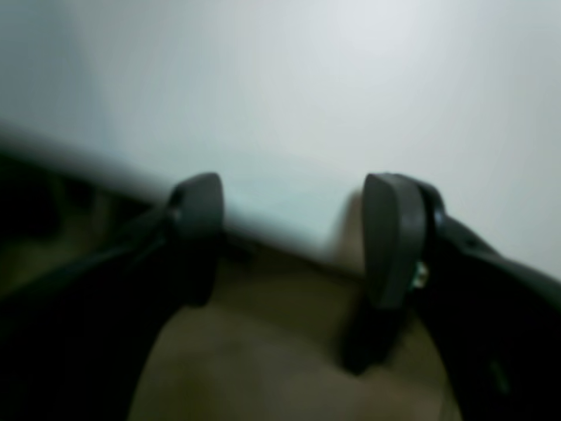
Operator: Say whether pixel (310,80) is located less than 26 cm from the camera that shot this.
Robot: yes
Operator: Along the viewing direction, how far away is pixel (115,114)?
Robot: Pixel (115,114) sits about 14 cm away.
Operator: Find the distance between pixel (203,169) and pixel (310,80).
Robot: approx 6 cm
